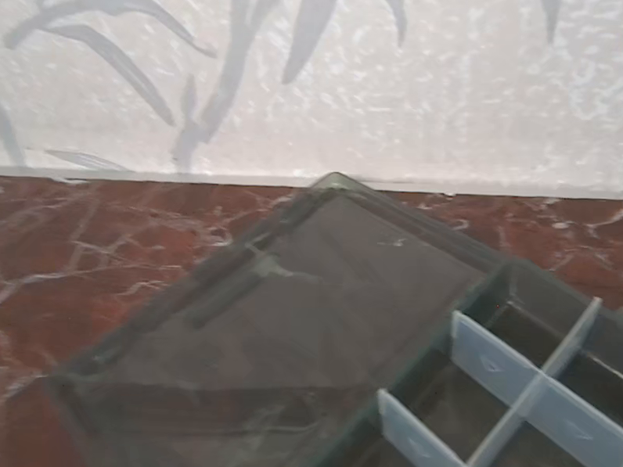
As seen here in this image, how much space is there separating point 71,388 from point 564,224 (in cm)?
41.4

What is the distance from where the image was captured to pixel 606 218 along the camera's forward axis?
0.45m

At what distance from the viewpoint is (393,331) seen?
1.303 feet

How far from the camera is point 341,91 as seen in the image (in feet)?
1.69

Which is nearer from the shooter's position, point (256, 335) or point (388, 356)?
point (388, 356)

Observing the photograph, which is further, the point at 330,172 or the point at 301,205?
the point at 330,172

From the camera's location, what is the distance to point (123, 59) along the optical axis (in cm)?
54.0

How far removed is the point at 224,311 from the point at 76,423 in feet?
0.41

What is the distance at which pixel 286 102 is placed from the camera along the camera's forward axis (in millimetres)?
534

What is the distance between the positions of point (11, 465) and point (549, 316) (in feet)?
1.26

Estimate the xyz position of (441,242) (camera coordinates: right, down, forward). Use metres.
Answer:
(0.112, 0.007, 0.450)

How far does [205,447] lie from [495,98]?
374mm

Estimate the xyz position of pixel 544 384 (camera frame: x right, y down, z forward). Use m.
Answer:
(0.136, 0.083, 0.301)

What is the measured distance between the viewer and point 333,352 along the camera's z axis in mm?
391

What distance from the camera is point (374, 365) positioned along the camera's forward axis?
0.38 metres

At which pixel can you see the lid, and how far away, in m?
(266, 342), 0.406 m

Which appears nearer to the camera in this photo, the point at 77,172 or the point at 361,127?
the point at 361,127

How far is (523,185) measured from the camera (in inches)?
19.09
